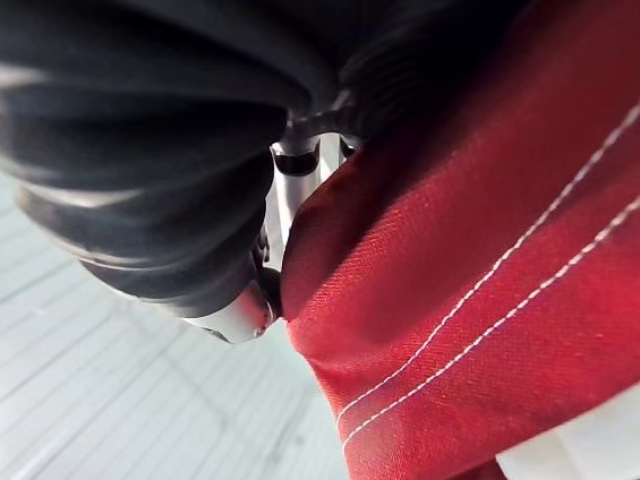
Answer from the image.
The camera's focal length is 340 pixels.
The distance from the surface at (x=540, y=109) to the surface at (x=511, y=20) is 1.7 centimetres.
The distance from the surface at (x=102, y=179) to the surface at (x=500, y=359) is 8.2 centimetres.
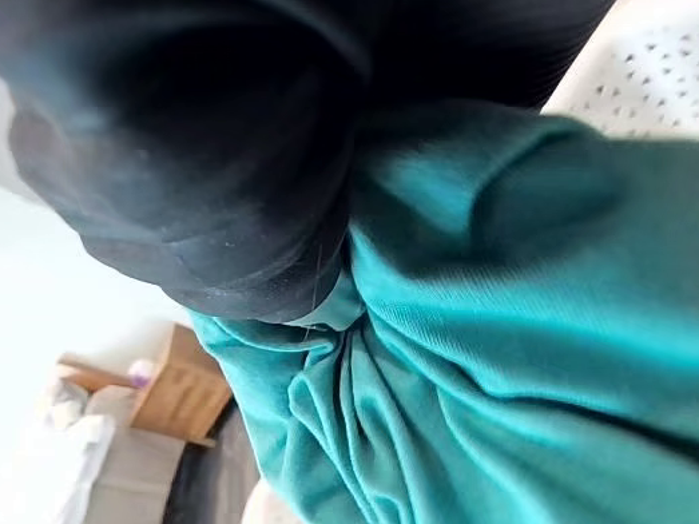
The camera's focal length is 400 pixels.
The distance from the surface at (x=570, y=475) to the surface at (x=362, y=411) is 4.5 centimetres.
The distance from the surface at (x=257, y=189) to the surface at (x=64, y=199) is 3.0 centimetres.
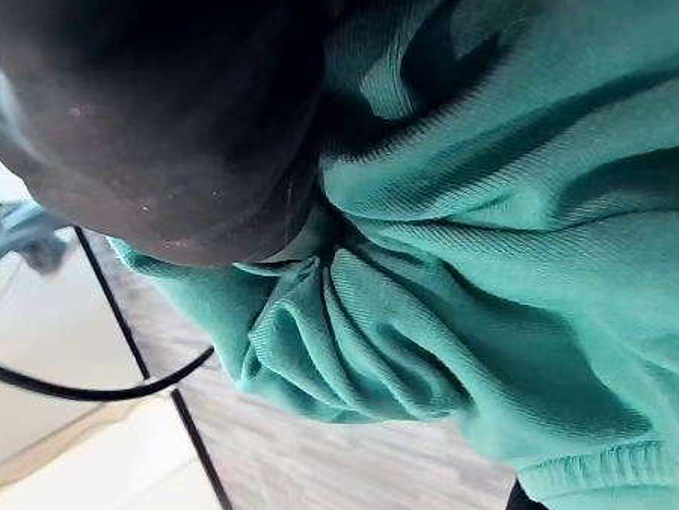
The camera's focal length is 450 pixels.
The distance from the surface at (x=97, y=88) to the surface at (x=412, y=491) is 123.5 centimetres.
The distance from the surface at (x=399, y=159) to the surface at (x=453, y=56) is 1.6 centimetres.
